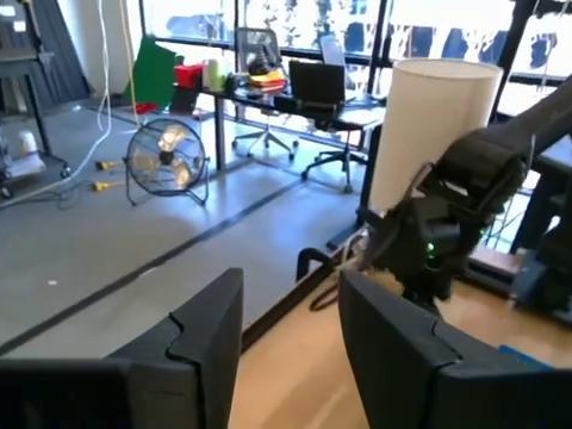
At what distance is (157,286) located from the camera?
1.991m

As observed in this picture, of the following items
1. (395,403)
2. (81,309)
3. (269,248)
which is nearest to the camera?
(395,403)

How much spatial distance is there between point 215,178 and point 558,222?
2788 millimetres

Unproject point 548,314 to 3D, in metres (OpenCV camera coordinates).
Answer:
(0.477, 0.182, 0.737)

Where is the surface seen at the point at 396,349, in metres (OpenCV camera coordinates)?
(0.020, 0.025, 0.073)

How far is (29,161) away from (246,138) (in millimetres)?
2006

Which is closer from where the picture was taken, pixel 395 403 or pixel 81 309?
pixel 395 403

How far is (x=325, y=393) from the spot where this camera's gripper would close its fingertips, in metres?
0.515

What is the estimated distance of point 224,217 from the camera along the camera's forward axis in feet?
8.796

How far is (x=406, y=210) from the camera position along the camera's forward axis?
426 mm

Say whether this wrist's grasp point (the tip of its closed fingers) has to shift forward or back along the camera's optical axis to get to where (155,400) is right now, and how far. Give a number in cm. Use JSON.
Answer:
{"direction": "back", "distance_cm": 7.0}

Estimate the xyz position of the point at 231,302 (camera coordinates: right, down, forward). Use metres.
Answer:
(-0.012, 0.019, 0.083)

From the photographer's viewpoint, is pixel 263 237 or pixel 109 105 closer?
pixel 263 237

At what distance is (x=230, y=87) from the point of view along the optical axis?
2.614 meters

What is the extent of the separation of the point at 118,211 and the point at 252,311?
4.474 feet

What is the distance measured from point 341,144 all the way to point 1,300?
298.4cm

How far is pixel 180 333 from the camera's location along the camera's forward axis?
0.218 feet

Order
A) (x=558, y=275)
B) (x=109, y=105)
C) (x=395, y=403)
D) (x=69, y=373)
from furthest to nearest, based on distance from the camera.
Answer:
(x=109, y=105)
(x=558, y=275)
(x=395, y=403)
(x=69, y=373)

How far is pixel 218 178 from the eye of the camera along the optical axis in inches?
127.54

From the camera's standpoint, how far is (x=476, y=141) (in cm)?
43.3

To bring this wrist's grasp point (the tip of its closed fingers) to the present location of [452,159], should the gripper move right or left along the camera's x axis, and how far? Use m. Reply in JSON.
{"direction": "right", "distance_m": 0.181}

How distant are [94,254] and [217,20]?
3.119 meters

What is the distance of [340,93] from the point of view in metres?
2.289

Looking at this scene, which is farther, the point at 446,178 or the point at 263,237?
the point at 263,237

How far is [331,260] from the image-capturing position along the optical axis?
802 mm

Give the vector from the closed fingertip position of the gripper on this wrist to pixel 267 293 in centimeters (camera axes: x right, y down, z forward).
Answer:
(-10.1, 39.4, 190.1)

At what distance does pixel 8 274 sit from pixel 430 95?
227.3 centimetres
